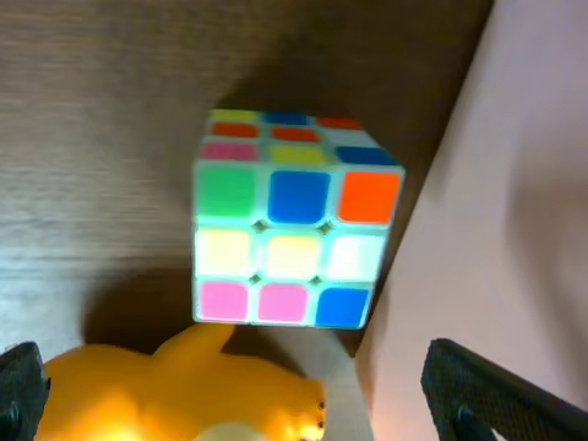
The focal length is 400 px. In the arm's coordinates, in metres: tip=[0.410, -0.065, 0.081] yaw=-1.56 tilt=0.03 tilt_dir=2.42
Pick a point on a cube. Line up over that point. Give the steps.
Cube: pixel (299, 179)
Where the gripper would land: (238, 281)
Gap right in the image ≈ 0.016 m
Gap up in the image ≈ 0.035 m
Image right, in the arm's axes = (cos(yaw), sin(yaw)) = (cos(-1.56), sin(-1.56)) = (0.011, -1.000)
Image up, in the arm's axes = (-sin(yaw), cos(yaw)) = (1.000, 0.011)
Move = gap right × image right + gap up × image up = 0.016 × (0.011, -1.000) + 0.035 × (1.000, 0.011) = (0.035, -0.016) m
New position = tip + move = (0.410, -0.065) + (0.035, -0.016) = (0.445, -0.081) m
Length of the move = √(0.035² + (-0.016)²) = 0.038 m
Lined up to begin with (within 0.02 m)? 0.038 ≥ 0.02, so no
